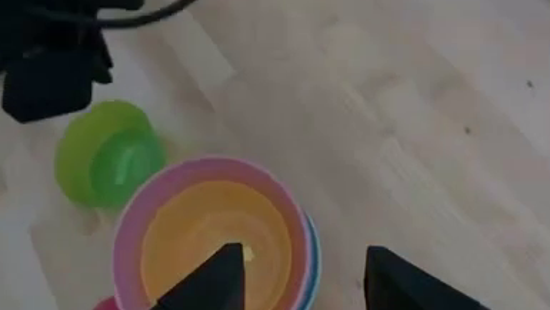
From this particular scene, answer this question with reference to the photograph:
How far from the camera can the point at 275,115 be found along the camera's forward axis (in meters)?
0.50

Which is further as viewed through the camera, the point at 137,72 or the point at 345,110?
the point at 137,72

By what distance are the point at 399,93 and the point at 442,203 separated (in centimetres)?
11.9

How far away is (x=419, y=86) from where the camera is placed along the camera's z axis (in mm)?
473

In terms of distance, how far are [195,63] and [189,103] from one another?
0.05 meters

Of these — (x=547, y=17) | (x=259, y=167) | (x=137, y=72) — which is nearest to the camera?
(x=259, y=167)

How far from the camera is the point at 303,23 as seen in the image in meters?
0.53

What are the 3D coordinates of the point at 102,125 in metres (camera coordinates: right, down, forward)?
(-0.197, -0.034, 0.523)

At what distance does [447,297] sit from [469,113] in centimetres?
41.0

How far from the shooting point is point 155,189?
0.36 m

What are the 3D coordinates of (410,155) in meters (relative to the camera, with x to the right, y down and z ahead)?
(0.128, 0.001, 0.448)

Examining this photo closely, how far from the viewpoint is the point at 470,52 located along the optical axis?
0.47 metres

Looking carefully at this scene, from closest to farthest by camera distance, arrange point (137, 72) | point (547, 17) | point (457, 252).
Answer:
point (457, 252) < point (547, 17) < point (137, 72)

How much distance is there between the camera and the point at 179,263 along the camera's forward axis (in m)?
0.38

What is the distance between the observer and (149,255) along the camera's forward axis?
0.36m

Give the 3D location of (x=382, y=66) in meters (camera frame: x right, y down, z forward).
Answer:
(0.110, -0.090, 0.491)

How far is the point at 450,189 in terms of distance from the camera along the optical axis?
0.43m

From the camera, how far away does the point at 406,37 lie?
0.50 m

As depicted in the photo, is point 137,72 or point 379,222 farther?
point 137,72

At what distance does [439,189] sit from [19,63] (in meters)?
0.36

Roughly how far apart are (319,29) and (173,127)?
0.20 meters

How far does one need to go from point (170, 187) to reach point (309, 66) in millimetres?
222
